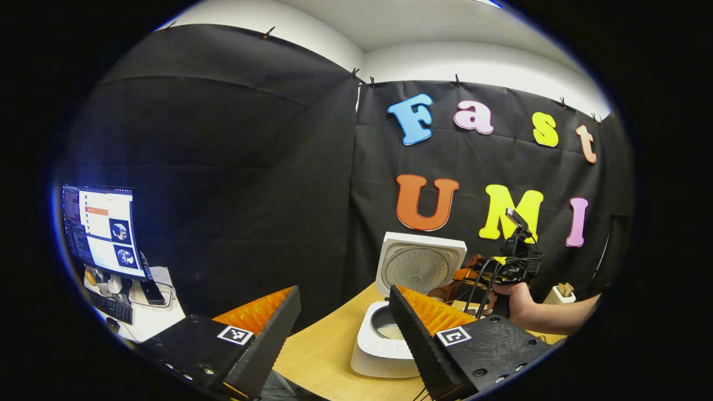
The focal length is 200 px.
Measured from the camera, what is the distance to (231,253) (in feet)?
1.900

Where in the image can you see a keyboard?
[111,305]

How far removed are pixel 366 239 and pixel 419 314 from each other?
93.3cm

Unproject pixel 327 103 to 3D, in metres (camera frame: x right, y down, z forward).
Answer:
(-0.143, -0.555, 0.848)

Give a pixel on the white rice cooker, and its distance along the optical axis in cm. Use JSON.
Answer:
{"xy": [377, 351], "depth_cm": 24.9}

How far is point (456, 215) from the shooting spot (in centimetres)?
84.0

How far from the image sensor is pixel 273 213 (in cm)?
71.0

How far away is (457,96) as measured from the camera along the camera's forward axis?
0.816 m

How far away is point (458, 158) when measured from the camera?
84.5 centimetres

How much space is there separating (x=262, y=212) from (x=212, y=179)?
0.787 ft

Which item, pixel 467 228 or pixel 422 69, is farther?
pixel 422 69

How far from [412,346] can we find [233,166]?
0.714 meters

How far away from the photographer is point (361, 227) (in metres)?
1.032

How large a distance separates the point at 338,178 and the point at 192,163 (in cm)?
67.2

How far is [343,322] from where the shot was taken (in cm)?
50.6

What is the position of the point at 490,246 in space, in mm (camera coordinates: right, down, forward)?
(643, 243, 740)

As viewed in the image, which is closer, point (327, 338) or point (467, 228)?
point (327, 338)

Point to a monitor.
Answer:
(102, 229)

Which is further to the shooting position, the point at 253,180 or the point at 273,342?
the point at 253,180

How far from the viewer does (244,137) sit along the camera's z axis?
577 mm
